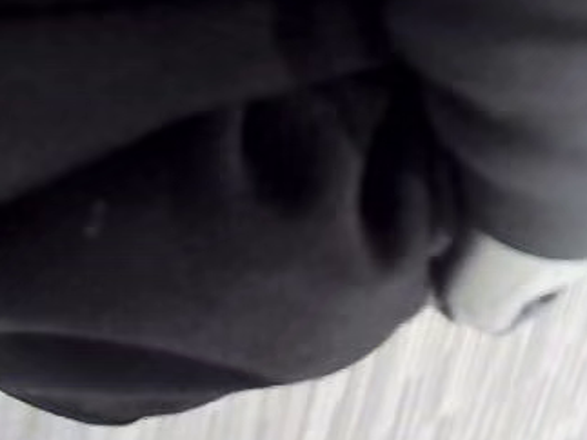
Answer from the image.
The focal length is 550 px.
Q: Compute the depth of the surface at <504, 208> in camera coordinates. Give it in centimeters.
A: Approximately 7.2 cm.
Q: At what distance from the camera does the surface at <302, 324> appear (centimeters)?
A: The camera is 8.1 cm from the surface at <302, 324>.
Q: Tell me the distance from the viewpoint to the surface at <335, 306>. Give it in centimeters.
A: 8.0 cm.
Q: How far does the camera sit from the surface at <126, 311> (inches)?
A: The depth is 3.1 in.
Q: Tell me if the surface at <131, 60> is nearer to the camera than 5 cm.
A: No
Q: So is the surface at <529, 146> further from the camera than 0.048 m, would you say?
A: Yes
